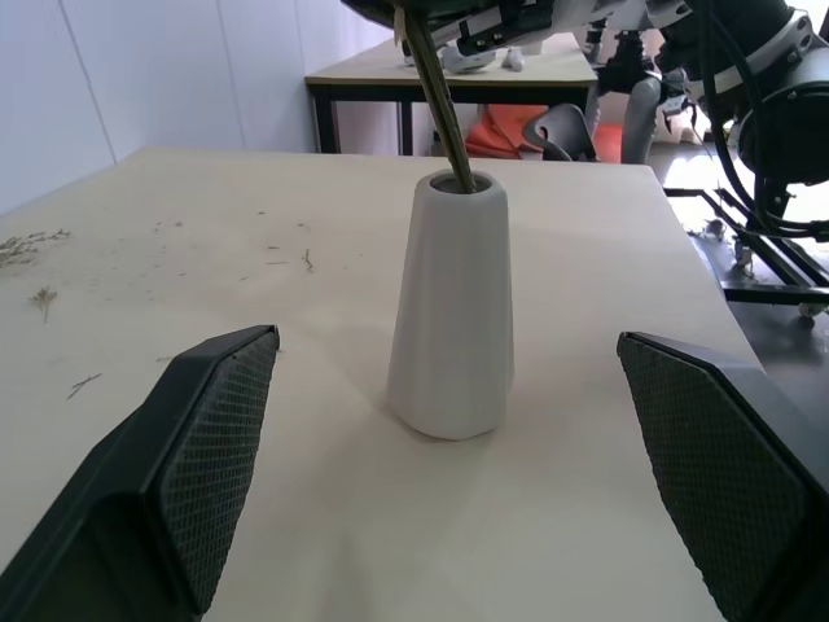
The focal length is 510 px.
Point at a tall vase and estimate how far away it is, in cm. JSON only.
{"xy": [450, 369], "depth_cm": 26.6}
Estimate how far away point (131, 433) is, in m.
0.06
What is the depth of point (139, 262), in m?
0.48
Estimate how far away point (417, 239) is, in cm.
24.6
